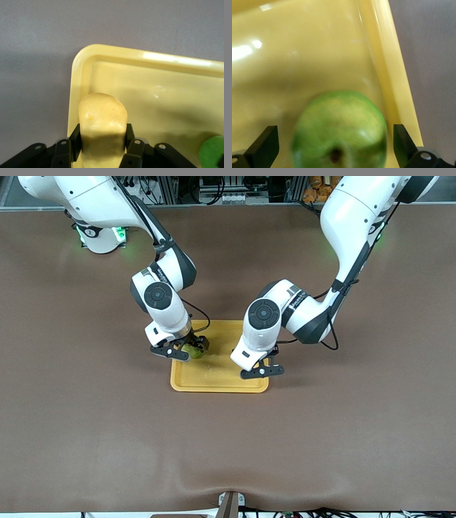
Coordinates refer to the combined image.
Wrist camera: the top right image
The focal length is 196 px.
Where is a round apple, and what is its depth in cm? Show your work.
Pixel: (340, 139)
Edge pixels: (293, 134), (387, 134)
Span in pixels = 387 − 293 = 94 px
Physical span ≈ 6.9 cm
Depth = focal length × physical span / span in pixels = 196 × 6.9 / 94 = 14.4 cm
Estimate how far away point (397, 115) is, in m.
0.17
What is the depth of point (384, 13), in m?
0.16
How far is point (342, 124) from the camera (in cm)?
13.6
